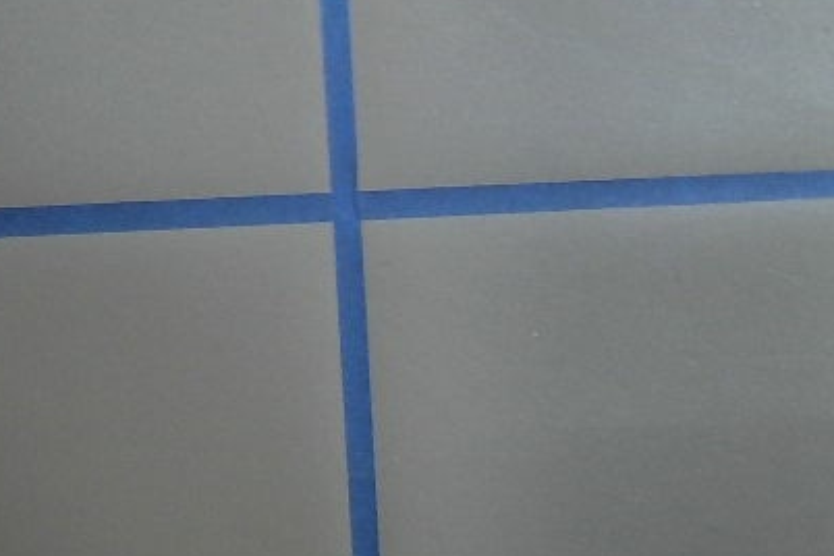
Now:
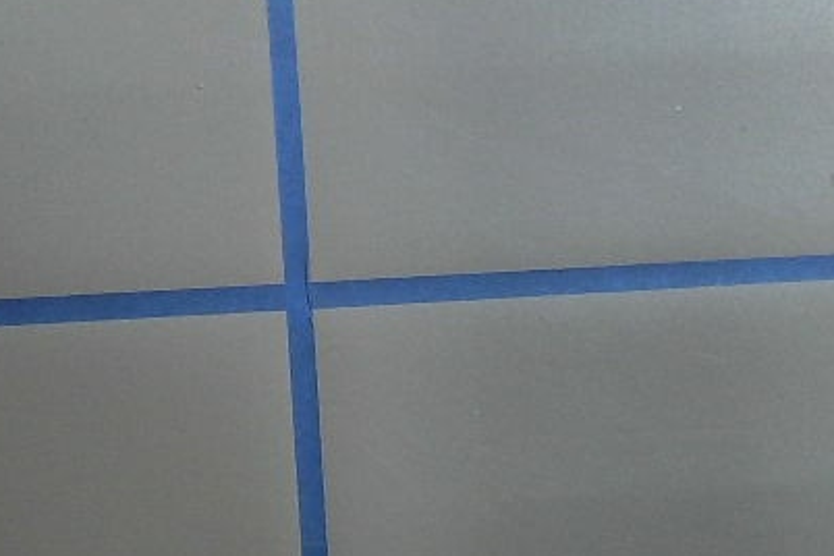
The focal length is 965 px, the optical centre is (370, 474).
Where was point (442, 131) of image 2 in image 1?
[503, 27]
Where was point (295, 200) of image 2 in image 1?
[343, 101]
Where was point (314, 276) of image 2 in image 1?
[362, 185]
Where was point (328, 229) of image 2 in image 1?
[378, 133]
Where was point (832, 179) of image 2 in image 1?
out of view
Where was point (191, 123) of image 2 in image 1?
[231, 16]
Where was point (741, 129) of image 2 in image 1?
[824, 29]
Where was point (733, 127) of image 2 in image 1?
[815, 26]
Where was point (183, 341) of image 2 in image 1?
[221, 254]
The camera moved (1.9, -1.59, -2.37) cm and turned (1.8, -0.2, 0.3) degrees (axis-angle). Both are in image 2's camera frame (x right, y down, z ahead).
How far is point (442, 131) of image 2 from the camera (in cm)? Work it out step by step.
Same point in image 1: (503, 27)
Lens distortion: small
Without the rotation = (503, 27) rotated by (-1.8, 0.2, -0.3) degrees = (502, 62)
Disparity in y = 62 - 131 = -69 px
Pixels from centre = 62 - 474 = -412 px
Depth = (focal length · move down - pixels from centre · move ahead) / disparity = (965 · (-1.59) - (-412) · (-2.37)) / (-69) = (-1534.35 - 976.44) / (-69) = -2510.79 / (-69) = 36.4 cm
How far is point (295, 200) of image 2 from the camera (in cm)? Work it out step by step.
Same point in image 1: (343, 101)
Lens distortion: small
Without the rotation = (343, 101) rotated by (-1.8, 0.2, -0.3) degrees = (345, 136)
Disparity in y = 136 - 200 = -64 px
Pixels from centre = 136 - 474 = -338 px
Depth = (focal length · move down - pixels from centre · move ahead) / disparity = (965 · (-1.59) - (-338) · (-2.37)) / (-64) = (-1534.35 - 801.06) / (-64) = -2335.41 / (-64) = 36.5 cm
